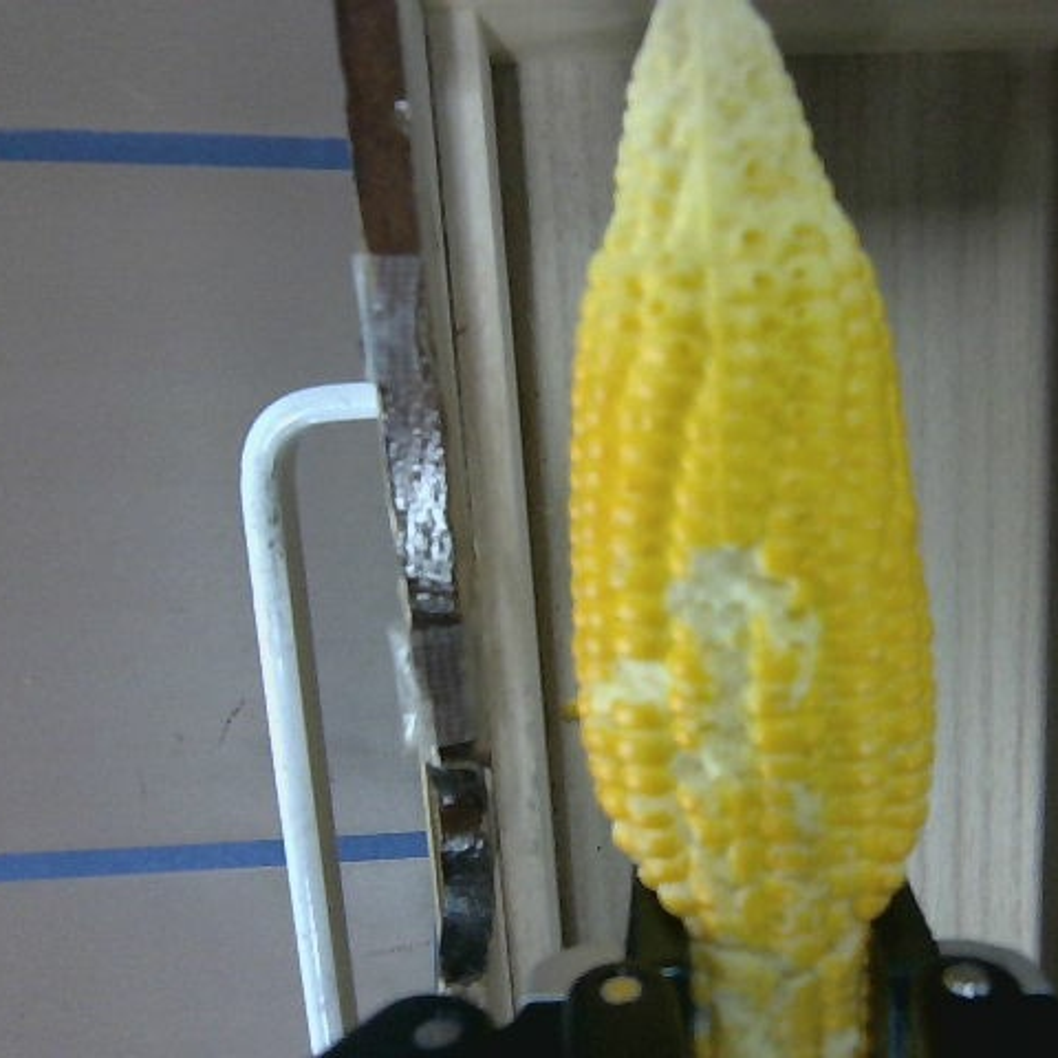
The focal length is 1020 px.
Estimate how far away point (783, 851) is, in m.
0.12
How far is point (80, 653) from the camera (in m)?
0.35
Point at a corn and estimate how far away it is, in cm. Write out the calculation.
Position in the image: (752, 618)
Endpoints: (571, 536), (916, 521)
Apparent size = √((916 - 571)² + (536 - 521)²) = 345 px
Real size ≈ 4.2 cm
Distance = focal length × real size / apparent size = 1020 × 4.2 / 345 = 12.4 cm
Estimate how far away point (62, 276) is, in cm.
32.7
